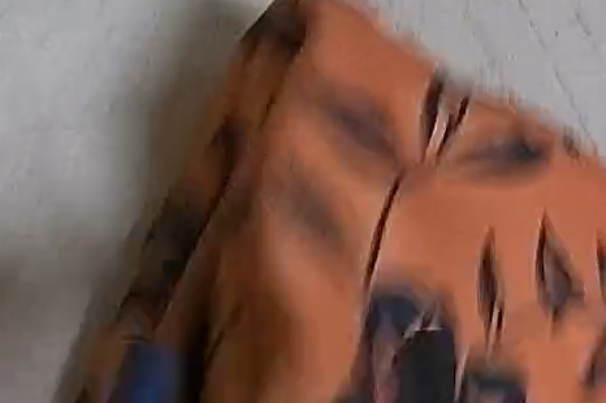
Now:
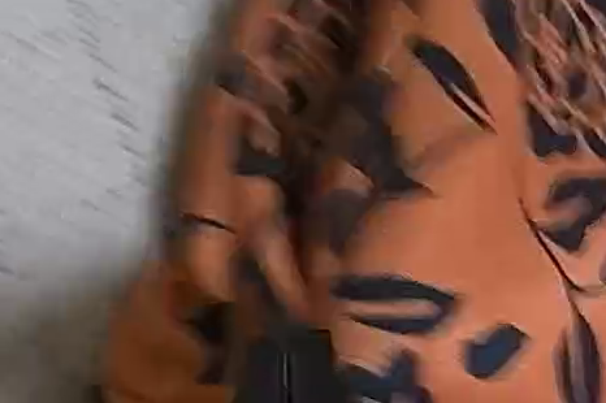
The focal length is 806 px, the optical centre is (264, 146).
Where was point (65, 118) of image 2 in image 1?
out of view
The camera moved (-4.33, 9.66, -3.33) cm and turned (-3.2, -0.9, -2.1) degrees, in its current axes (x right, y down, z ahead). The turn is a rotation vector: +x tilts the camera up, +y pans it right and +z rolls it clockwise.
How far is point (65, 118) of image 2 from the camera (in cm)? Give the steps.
Same point in image 1: out of view, so can't triangulate
Estimated depth ≈ 17.6 cm
